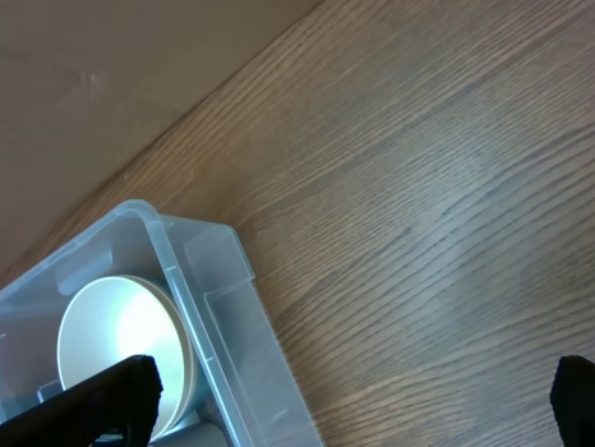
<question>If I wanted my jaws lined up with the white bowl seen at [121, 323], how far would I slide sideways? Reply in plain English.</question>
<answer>To be in line with the white bowl seen at [121, 323], the fingertips should slide 24.6 centimeters left.</answer>
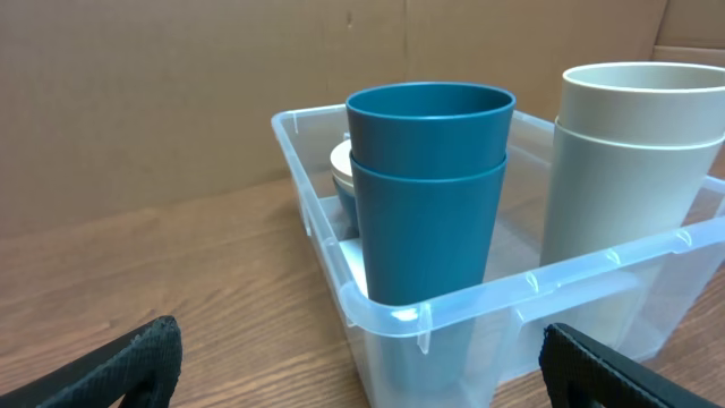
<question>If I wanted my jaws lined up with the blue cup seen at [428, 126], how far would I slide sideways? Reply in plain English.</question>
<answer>To be in line with the blue cup seen at [428, 126], the fingertips should slide 2.9 centimeters right.</answer>
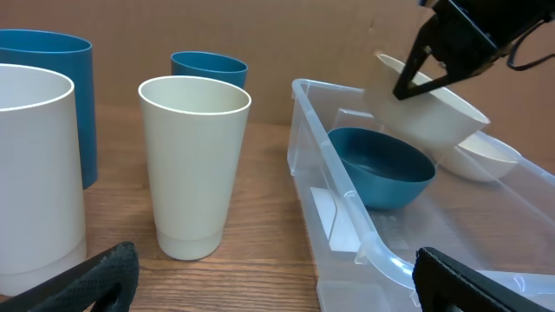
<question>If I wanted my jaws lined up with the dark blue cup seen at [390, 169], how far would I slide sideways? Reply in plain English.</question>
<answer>To be in line with the dark blue cup seen at [390, 169], the fingertips should slide 18.0 centimeters right.</answer>
